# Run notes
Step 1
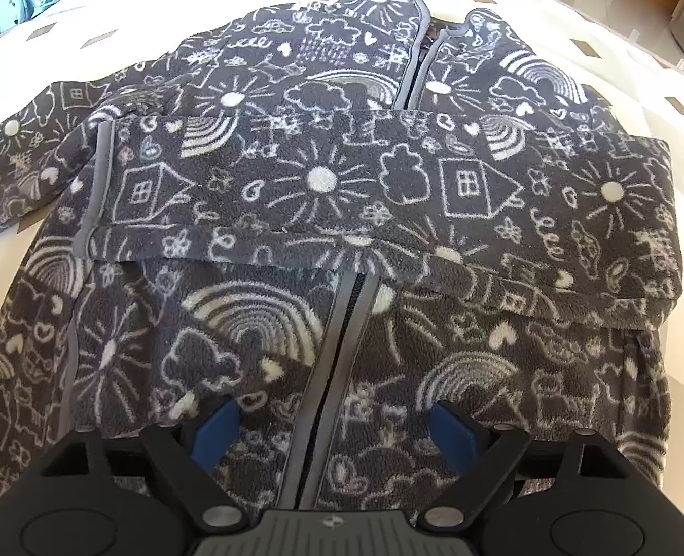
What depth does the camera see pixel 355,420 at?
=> 14.7 cm.
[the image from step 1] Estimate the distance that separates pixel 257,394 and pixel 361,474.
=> 5.3 cm.
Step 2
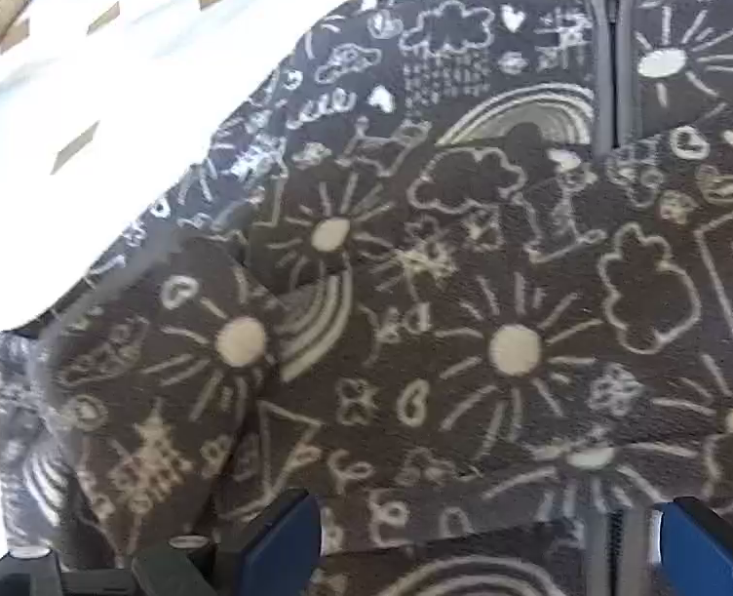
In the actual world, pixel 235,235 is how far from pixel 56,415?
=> 10.8 cm.
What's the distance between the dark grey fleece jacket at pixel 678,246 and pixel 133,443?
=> 19.0 cm.
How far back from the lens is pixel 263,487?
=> 23.6 cm.
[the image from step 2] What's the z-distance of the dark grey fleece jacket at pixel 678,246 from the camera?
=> 20.9 cm.
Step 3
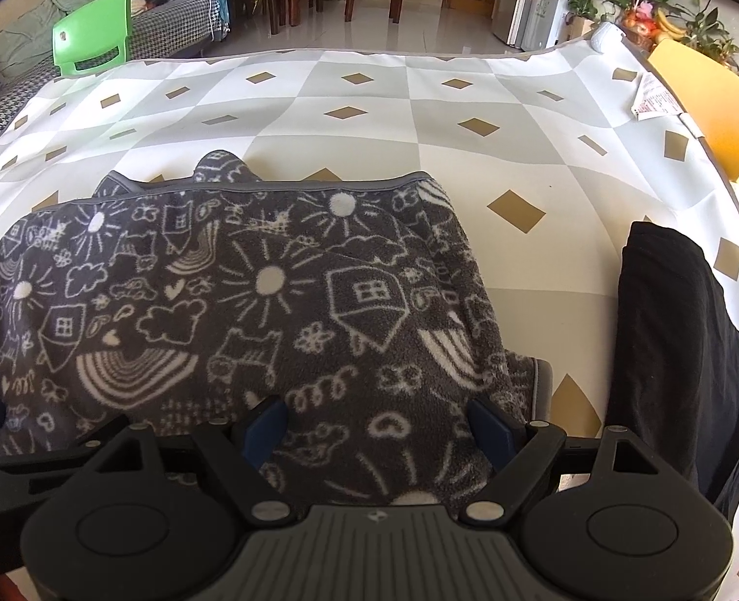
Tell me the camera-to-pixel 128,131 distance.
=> 42.3 cm.
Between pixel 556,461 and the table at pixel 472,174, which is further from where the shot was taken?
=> The table at pixel 472,174.
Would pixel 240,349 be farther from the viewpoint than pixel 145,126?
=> No.
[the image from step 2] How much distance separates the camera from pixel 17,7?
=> 77.3 cm.
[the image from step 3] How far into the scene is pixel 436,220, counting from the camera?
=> 20.3 cm.
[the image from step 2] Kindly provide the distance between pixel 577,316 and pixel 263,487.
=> 11.6 cm.
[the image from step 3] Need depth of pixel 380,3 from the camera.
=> 256.2 cm.
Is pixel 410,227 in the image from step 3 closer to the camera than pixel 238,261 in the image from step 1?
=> No.
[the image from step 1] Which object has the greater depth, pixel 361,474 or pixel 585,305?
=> Pixel 585,305.
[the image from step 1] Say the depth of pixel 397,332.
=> 16.3 cm.
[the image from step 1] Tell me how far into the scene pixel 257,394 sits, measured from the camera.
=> 14.6 cm.
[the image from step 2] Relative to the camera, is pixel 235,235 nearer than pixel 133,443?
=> No.
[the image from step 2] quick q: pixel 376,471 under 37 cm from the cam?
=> Yes.
